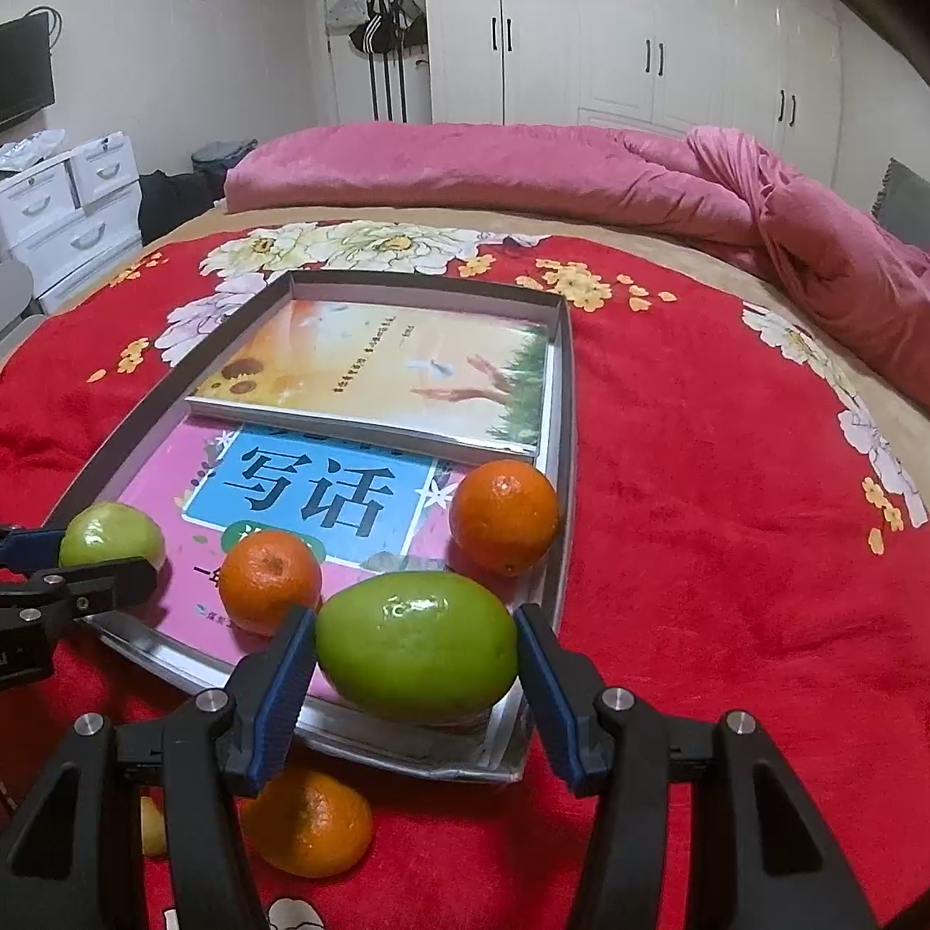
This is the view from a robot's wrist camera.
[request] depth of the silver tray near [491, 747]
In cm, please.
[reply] I'd estimate 12.9 cm.
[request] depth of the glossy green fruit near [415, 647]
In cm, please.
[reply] I'd estimate 9.7 cm.
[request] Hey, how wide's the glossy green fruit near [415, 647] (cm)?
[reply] Maybe 5.1 cm.
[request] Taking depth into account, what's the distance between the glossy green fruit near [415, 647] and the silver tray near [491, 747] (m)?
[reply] It's about 0.063 m.
